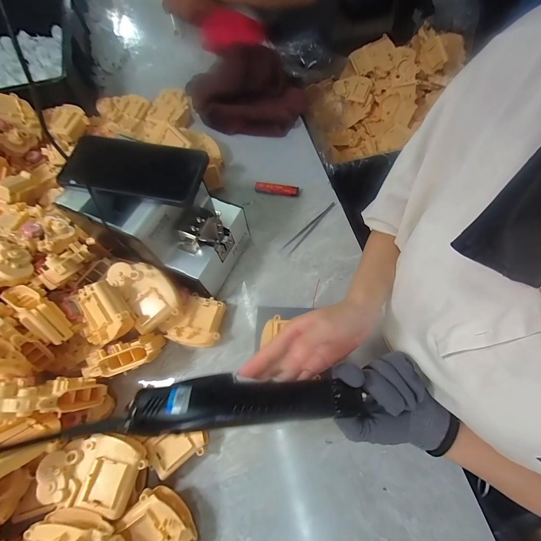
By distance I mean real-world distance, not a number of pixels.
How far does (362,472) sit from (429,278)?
9.93 inches

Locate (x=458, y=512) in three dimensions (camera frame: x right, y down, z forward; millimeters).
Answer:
(219, 281, 293)

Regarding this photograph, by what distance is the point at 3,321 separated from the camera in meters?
0.311

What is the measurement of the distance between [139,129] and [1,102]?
196 millimetres

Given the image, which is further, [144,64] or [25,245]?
[144,64]

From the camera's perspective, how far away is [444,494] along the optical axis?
0.302 meters

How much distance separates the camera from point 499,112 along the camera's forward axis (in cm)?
18.9

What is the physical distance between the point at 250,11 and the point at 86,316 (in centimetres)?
84.6

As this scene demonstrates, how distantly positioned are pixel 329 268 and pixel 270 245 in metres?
0.105

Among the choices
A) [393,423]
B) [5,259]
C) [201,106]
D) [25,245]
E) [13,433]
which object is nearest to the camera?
[393,423]

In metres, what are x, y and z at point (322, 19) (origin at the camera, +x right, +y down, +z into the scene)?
(0.174, -0.807, 0.921)

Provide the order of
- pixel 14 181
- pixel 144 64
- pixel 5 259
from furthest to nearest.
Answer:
pixel 144 64 → pixel 14 181 → pixel 5 259

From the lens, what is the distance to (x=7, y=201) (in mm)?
411

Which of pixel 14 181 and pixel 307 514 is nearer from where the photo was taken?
pixel 307 514

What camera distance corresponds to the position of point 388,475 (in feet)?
1.034

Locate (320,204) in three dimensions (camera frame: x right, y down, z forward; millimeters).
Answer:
(91, -115, 492)

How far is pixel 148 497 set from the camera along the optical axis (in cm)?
28.6

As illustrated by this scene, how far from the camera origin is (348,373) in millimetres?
257

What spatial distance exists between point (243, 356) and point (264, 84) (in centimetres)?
54.2

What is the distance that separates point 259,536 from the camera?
30.0 centimetres

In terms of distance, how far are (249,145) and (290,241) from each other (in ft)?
0.787

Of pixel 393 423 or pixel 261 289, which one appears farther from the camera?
pixel 261 289

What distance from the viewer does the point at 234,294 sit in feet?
1.424
